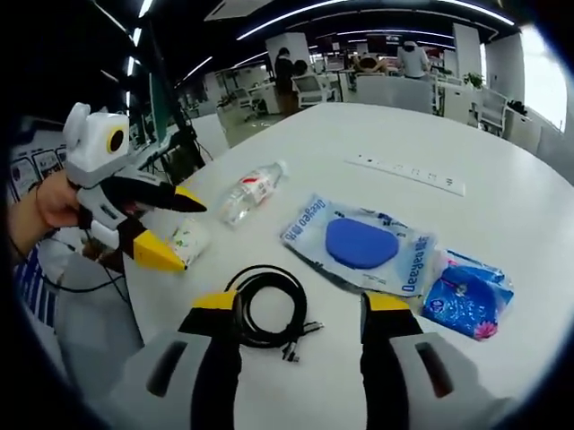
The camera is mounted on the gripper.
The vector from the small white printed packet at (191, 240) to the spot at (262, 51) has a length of 6.0 m.
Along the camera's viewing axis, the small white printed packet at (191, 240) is 0.3 m out.
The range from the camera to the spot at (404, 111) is 0.7 m.
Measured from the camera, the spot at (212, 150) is 1.9 m away.
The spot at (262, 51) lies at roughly 4.0 m from the camera.
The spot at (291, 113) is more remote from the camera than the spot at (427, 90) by 2.7 m.
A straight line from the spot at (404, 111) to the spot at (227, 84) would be 5.4 m long.
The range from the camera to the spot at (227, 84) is 4.3 m.
